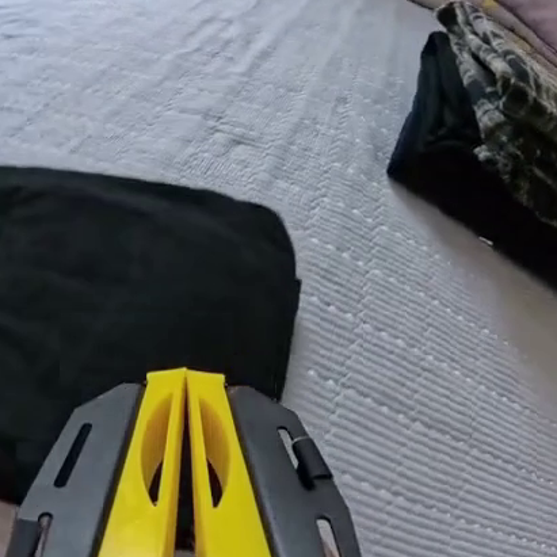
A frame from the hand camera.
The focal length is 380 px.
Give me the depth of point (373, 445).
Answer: 32.5 cm
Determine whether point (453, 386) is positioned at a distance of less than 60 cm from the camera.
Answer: Yes
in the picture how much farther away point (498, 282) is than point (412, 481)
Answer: 19.3 cm
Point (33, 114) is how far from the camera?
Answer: 45.0 cm
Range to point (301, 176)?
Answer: 49.9 cm
